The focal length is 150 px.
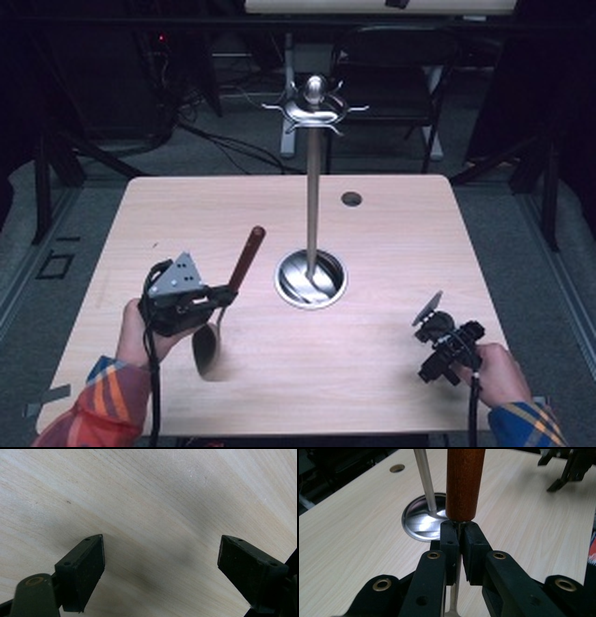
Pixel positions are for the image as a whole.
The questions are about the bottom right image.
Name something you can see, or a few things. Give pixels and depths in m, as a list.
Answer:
- wooden handle (464,483): 0.084 m

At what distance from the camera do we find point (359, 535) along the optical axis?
0.333 meters

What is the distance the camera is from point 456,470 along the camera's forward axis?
82 mm

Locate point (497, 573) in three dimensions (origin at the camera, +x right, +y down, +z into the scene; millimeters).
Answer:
(21, 18, 65)

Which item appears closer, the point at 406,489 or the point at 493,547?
the point at 493,547

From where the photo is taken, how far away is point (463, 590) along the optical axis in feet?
0.811

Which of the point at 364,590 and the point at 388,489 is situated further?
the point at 388,489

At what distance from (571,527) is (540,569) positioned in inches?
4.95

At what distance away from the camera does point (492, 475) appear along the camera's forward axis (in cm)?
41.8

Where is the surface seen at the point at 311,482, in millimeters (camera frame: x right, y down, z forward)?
(-1490, -558, 1664)

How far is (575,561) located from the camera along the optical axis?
0.259 m

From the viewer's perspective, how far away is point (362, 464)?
1041 mm

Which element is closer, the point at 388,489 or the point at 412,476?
the point at 388,489

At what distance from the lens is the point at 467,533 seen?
3.58 inches

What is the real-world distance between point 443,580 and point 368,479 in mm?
499

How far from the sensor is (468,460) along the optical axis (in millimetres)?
78

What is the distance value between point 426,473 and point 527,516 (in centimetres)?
22.8

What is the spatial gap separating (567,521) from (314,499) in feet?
6.498
